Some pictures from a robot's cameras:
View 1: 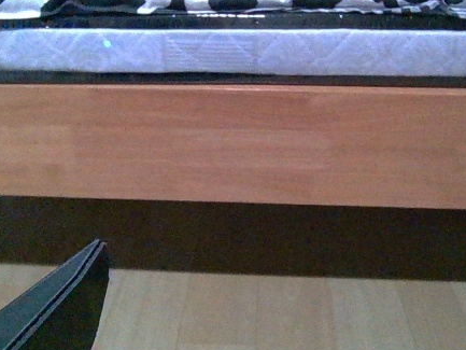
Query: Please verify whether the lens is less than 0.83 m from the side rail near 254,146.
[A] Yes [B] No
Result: A
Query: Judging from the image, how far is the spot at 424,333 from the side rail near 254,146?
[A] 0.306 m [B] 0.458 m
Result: B
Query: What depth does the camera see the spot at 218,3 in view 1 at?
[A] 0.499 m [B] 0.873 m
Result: A
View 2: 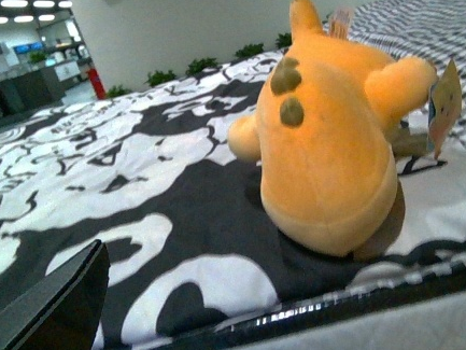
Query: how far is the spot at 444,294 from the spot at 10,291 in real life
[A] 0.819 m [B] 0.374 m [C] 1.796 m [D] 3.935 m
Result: B
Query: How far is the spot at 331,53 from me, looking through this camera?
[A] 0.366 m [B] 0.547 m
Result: A
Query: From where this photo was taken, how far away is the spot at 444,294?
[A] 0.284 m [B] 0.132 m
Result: A
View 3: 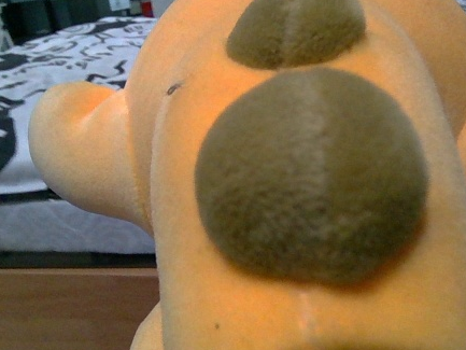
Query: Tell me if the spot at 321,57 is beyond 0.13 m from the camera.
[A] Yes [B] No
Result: B
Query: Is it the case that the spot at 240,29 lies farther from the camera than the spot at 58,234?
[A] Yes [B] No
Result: B
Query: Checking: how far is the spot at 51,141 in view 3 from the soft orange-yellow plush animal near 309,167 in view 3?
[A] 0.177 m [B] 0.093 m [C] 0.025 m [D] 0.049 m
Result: B
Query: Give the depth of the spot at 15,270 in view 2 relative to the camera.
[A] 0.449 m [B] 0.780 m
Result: A
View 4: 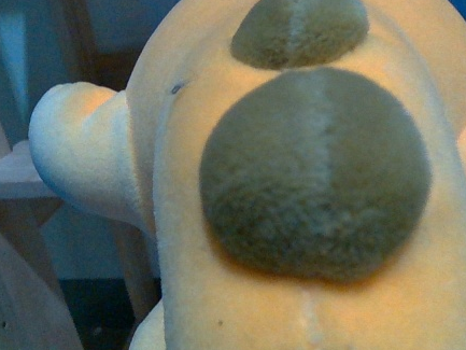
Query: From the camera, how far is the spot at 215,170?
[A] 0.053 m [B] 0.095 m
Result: A
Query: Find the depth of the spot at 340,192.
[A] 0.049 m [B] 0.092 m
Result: A
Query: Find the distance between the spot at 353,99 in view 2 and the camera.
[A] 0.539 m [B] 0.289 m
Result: B
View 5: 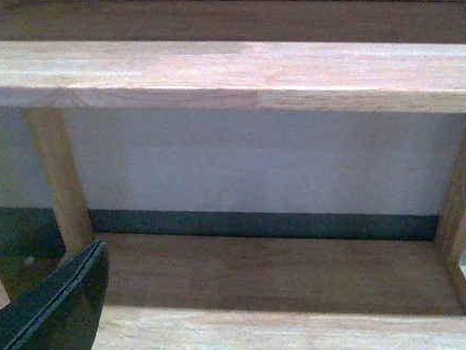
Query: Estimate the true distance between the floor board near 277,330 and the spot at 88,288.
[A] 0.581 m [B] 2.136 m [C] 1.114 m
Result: A
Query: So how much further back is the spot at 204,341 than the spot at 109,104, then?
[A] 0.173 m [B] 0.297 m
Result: B
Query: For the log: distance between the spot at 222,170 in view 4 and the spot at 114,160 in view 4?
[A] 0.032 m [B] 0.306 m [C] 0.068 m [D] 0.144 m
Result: C
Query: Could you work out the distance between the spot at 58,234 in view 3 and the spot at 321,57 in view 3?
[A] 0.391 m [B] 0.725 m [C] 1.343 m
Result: A
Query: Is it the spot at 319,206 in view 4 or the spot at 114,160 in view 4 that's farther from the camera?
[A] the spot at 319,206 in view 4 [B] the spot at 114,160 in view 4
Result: B
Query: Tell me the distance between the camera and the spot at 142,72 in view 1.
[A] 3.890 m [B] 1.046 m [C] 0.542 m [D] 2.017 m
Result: C
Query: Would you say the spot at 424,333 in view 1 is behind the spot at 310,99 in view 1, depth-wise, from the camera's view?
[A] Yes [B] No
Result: A
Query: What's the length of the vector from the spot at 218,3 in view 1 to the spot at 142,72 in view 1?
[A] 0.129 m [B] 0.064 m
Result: A
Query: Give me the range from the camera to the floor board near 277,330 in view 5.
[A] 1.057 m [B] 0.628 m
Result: B
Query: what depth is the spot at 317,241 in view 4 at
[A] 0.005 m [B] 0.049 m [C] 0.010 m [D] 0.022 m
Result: B
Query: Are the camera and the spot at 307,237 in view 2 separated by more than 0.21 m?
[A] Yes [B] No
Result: A
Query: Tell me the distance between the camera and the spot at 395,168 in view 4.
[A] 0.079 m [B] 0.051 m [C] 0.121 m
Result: B
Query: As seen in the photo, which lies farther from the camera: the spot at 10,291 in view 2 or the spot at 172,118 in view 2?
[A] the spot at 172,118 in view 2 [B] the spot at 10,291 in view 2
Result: A
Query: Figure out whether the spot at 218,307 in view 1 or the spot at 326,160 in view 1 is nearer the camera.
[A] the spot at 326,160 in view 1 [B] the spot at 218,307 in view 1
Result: A
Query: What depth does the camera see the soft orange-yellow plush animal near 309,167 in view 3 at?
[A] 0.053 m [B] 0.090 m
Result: A
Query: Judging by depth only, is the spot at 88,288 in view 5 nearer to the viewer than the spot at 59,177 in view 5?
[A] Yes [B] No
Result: A
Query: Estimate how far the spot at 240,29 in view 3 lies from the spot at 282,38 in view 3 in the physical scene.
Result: 0.009 m
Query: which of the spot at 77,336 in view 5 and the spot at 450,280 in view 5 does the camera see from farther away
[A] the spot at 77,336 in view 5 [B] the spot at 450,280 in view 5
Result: B
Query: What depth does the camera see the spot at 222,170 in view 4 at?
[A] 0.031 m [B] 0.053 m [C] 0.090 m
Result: B
